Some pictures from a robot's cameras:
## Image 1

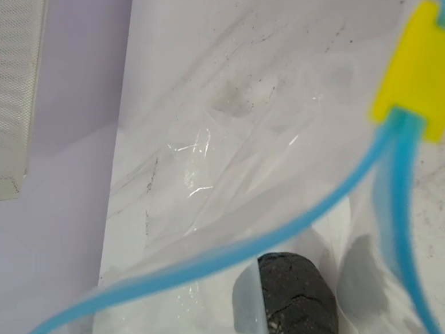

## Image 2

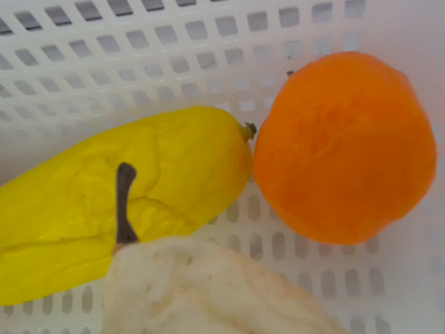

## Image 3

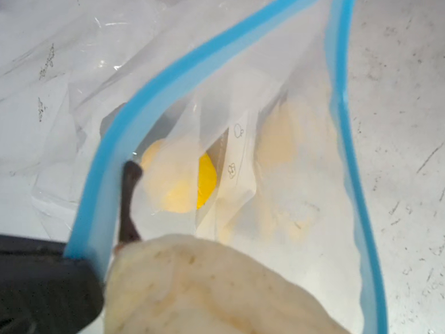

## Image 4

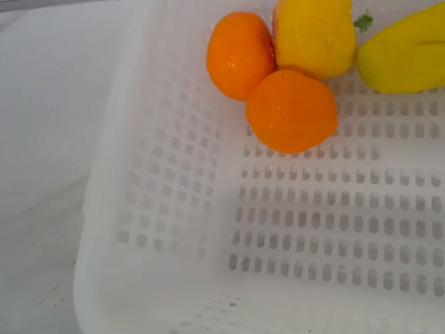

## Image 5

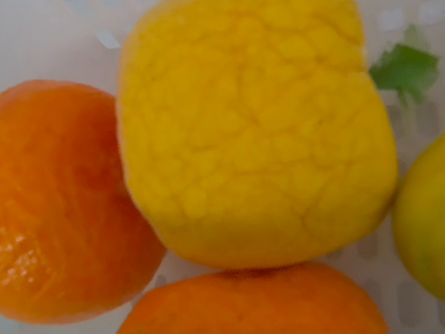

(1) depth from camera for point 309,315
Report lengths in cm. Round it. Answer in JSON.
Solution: {"estimate_cm": 7}
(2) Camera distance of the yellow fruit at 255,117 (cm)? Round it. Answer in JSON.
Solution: {"estimate_cm": 6}
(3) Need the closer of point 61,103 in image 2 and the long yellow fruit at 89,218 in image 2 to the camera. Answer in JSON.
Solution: {"estimate": "long yellow fruit at 89,218 in image 2"}
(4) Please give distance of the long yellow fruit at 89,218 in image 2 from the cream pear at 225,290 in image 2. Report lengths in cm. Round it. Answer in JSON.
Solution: {"estimate_cm": 7}
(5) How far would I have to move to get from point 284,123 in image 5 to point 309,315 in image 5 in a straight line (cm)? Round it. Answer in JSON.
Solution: {"estimate_cm": 3}
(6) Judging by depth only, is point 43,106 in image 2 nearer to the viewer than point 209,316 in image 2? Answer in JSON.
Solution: {"estimate": false}
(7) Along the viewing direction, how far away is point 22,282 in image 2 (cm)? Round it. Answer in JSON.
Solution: {"estimate_cm": 14}
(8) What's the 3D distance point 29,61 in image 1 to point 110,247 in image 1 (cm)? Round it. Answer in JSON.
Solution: {"estimate_cm": 28}
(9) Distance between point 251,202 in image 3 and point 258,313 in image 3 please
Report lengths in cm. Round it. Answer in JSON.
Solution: {"estimate_cm": 20}
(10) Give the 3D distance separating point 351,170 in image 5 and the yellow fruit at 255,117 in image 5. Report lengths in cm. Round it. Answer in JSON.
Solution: {"estimate_cm": 2}
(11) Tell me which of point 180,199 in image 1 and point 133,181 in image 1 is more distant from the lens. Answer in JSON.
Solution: {"estimate": "point 133,181 in image 1"}
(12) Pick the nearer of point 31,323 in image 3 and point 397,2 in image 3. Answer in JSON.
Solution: {"estimate": "point 31,323 in image 3"}
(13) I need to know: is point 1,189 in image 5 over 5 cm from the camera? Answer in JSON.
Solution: {"estimate": true}
